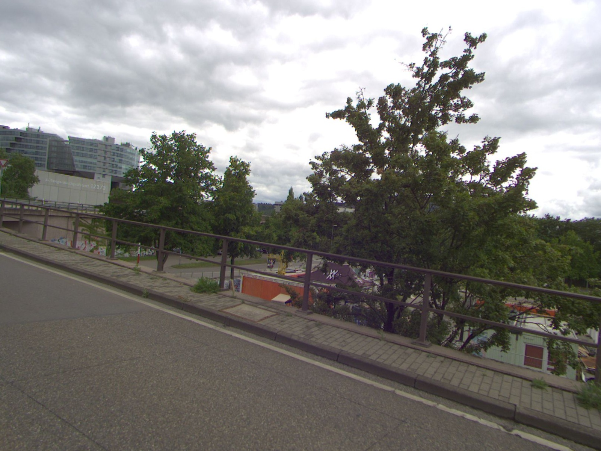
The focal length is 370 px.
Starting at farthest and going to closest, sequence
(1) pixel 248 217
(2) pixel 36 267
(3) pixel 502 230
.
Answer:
(1) pixel 248 217, (2) pixel 36 267, (3) pixel 502 230

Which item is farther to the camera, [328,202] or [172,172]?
[172,172]

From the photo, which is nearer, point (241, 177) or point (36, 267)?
point (36, 267)

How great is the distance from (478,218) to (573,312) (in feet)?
12.9

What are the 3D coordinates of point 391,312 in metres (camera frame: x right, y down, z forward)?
(2.34, 2.17, 9.38)

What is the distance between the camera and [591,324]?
19.9 ft

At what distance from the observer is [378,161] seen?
26.8 feet

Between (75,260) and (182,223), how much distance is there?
78.4ft

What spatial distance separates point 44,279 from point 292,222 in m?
5.53

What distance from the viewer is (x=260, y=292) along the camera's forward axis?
24538mm

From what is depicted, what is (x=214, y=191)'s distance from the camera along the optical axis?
37.6 metres

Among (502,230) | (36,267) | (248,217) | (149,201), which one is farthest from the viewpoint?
(248,217)

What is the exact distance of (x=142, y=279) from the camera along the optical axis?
7.95 metres

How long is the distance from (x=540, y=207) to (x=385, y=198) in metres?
2.38

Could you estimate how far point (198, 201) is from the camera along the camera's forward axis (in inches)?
1343

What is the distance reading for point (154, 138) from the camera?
32262 mm

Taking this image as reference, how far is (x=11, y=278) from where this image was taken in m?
7.29

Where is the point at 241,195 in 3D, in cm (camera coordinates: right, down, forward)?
(-574, -281, 3692)

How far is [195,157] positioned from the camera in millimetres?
30231

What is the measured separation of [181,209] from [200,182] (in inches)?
122

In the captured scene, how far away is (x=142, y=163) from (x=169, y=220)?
236 inches

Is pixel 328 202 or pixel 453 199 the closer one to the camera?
pixel 453 199

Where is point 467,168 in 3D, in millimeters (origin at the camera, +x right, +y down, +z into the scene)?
(3223, -1057, 6969)
